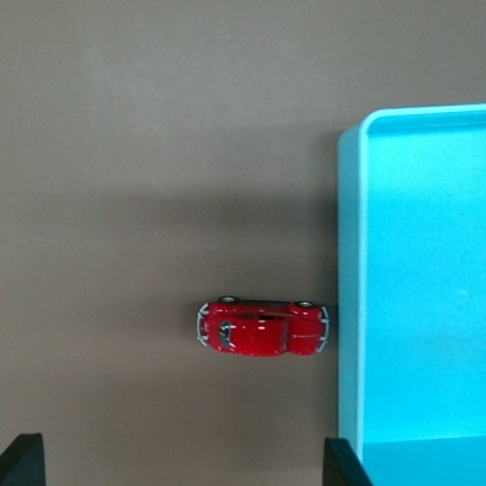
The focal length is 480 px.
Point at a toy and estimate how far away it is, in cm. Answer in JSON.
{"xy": [236, 326], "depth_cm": 40.3}
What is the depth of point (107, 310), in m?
0.436
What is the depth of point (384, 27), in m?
0.373
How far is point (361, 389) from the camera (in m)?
0.348
